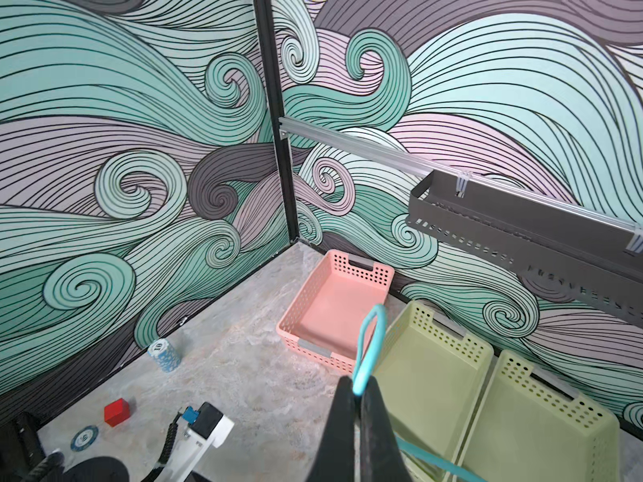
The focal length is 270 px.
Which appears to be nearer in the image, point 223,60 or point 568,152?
point 568,152

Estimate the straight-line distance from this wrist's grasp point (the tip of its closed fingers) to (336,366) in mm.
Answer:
564

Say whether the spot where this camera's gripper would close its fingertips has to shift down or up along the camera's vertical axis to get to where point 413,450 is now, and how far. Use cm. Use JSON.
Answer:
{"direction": "down", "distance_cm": 9.8}

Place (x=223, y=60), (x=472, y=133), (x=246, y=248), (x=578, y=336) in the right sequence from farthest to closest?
(x=246, y=248) > (x=223, y=60) > (x=578, y=336) > (x=472, y=133)

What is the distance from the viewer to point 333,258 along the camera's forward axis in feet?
2.757

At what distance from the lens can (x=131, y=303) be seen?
72.0 centimetres

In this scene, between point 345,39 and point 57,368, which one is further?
point 57,368

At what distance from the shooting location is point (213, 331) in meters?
0.750

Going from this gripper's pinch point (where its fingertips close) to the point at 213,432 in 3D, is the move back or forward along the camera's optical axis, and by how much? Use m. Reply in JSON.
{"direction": "forward", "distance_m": 0.283}

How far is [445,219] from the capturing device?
429 millimetres

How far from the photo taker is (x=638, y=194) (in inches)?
13.76

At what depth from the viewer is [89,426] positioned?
0.609 metres

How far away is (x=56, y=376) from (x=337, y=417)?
843 millimetres

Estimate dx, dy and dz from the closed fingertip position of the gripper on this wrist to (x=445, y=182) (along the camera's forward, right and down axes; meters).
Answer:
(0.428, 0.242, -0.160)

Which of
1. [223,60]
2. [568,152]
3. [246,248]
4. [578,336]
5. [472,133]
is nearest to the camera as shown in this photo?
[568,152]

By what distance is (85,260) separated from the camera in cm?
61.8

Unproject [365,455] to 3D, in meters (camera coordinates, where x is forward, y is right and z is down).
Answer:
(0.067, 0.012, 0.050)

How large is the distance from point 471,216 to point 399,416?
413mm

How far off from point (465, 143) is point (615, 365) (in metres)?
0.534

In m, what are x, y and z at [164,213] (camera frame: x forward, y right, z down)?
(0.694, -0.362, -0.063)

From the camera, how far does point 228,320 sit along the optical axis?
772mm

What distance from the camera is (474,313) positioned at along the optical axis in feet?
2.194

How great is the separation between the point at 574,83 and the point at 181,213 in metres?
0.818

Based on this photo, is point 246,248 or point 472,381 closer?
point 472,381

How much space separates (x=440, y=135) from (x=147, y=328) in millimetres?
842

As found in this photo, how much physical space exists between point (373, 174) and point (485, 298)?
1.335ft

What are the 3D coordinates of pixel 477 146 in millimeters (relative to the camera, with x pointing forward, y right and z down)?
(482, 301, -171)
